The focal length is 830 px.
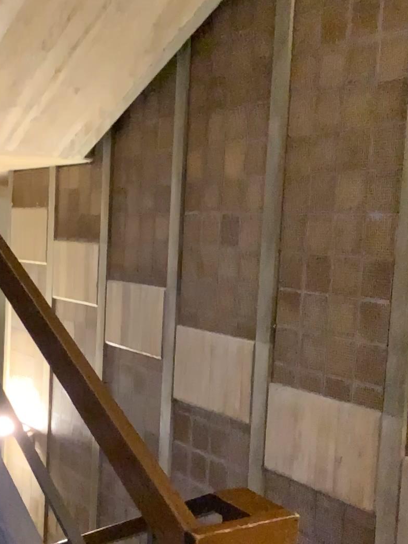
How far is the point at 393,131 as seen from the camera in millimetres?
4743

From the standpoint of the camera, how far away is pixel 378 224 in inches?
190

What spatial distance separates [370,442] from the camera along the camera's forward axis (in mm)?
4960

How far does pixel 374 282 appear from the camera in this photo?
15.9 feet

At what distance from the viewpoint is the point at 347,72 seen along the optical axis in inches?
200

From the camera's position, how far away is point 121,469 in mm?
2137

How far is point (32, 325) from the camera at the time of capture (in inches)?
107

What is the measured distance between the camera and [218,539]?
1.93 meters

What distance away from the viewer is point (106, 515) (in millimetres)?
2963
